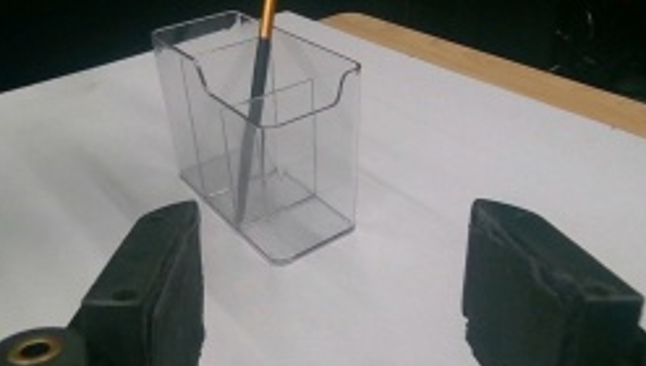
| point (226,105) distance to camera (centimeters) | 28.3 |
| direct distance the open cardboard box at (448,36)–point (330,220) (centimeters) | Not in frame. |
| point (244,192) depth (centimeters) | 30.6 |
